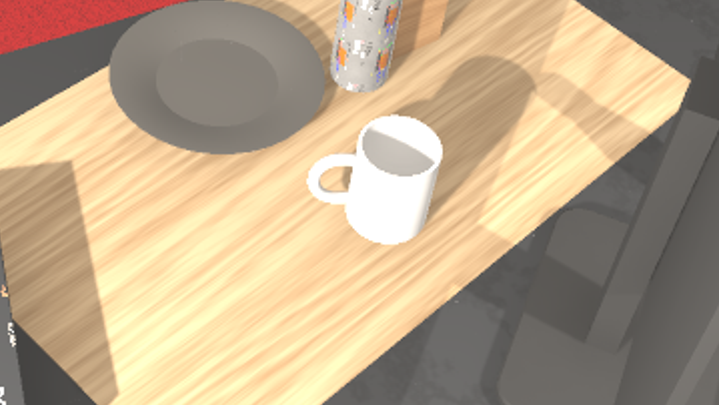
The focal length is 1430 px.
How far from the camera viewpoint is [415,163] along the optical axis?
119.0 cm

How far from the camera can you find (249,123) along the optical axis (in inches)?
48.74

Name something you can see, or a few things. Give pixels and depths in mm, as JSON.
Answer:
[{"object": "mug", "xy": [383, 195], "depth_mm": 1135}]

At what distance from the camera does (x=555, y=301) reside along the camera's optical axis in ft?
3.78

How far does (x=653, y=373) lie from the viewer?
80.4cm

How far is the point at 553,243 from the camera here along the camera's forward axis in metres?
1.19

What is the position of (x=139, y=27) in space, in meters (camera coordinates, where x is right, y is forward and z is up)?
(-0.199, 1.284, 0.158)

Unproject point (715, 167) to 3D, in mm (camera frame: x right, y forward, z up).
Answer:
(218, 872, 22)

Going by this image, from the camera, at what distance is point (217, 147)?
1205mm

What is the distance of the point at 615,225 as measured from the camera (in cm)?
121.1

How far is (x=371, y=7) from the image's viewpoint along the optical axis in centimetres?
120.1
